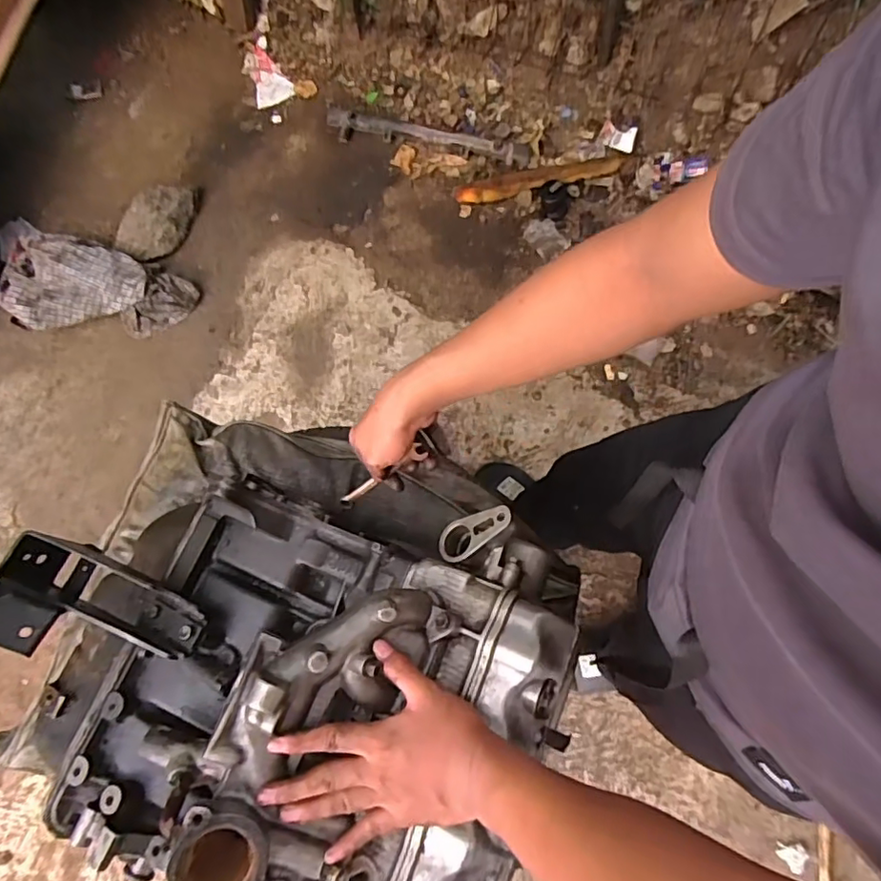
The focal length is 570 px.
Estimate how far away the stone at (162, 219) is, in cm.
147.3
